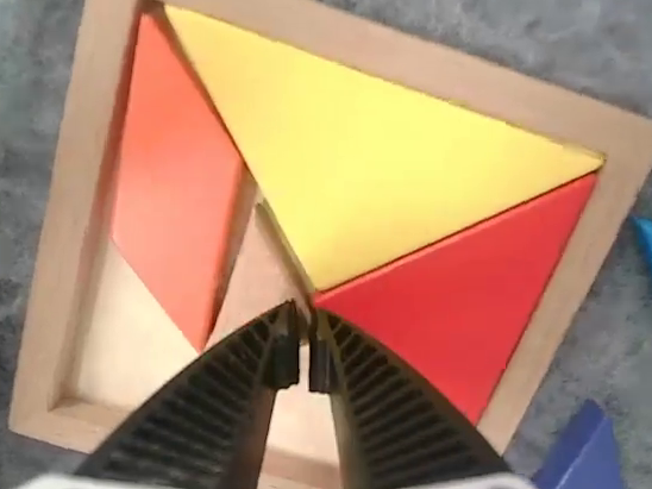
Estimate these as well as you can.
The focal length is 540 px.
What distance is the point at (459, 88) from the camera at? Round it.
11 cm
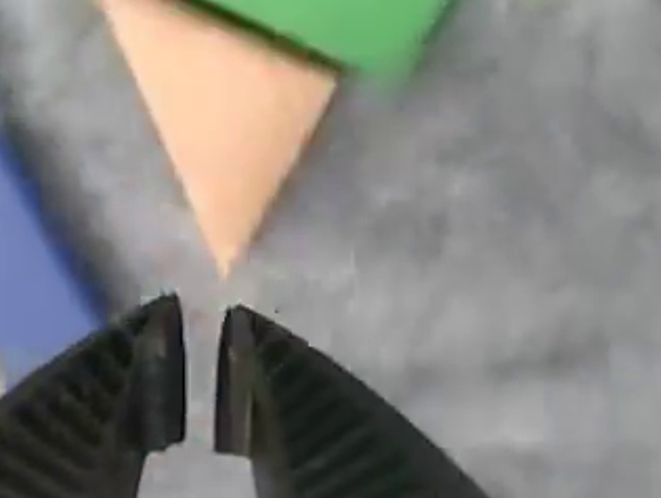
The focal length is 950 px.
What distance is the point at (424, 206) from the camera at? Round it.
14 cm
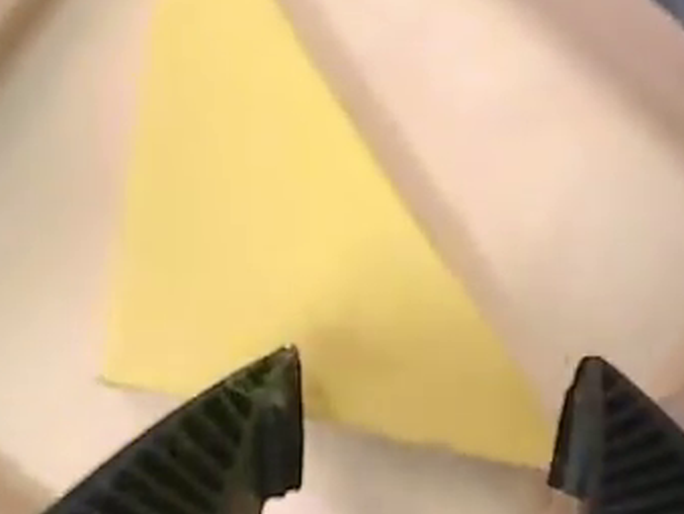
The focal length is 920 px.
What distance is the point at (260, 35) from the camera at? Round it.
12 cm
